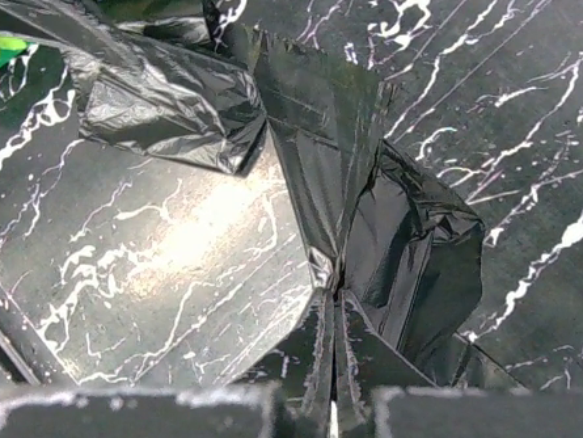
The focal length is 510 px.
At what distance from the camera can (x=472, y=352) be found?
0.34 metres

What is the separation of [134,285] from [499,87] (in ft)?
1.00

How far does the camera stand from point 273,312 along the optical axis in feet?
1.23

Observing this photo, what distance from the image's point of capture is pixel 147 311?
403mm

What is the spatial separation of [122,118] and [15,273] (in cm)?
16.4

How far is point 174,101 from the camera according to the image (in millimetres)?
369

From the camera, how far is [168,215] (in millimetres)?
399

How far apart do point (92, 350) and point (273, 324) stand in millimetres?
152

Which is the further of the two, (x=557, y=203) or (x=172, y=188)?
(x=172, y=188)

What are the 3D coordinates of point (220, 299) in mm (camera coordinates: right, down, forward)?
(-52, 60, 387)

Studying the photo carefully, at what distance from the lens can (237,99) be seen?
14.44 inches

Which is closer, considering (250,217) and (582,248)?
(582,248)

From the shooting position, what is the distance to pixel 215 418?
33mm

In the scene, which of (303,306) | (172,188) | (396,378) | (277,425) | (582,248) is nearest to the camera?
(277,425)

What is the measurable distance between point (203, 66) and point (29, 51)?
0.17 m

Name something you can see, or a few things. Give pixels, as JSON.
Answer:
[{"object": "large black trash bag", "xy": [409, 231]}]

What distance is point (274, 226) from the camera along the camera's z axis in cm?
37.6

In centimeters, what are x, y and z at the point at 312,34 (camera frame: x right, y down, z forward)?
(1.5, -13.1, 37.0)
